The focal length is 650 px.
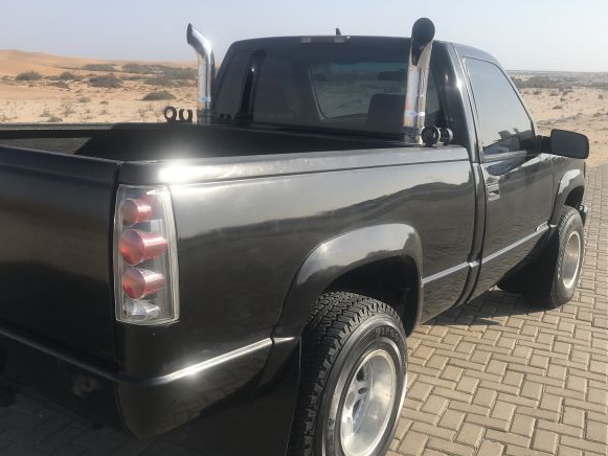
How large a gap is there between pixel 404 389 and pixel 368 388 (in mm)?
218

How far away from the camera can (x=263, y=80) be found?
4.39 metres

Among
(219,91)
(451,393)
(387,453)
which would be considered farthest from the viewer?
(219,91)

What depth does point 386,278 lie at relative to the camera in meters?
3.25

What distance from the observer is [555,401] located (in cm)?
388

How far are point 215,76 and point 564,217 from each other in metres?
2.90

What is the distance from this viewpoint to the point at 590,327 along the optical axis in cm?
512

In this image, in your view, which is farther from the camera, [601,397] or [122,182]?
[601,397]

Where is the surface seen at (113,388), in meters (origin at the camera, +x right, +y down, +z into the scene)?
(-0.58, 0.49, 2.00)

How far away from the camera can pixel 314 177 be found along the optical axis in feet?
8.00

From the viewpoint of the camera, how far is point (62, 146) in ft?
13.8

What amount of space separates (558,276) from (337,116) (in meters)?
2.40

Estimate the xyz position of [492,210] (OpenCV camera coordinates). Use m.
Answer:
(1.09, -0.10, 3.82)

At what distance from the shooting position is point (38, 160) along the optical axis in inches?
82.4

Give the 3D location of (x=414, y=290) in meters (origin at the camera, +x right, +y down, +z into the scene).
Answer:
(0.55, 0.31, 3.25)

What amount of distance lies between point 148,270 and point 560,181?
395 centimetres

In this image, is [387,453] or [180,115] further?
[180,115]

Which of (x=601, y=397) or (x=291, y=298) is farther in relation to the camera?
(x=601, y=397)

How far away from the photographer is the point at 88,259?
6.52 feet

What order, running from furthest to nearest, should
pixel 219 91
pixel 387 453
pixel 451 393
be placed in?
pixel 219 91
pixel 451 393
pixel 387 453

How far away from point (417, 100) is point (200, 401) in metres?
2.09

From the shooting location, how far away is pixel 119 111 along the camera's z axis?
33.0 metres

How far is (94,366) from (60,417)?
1676mm
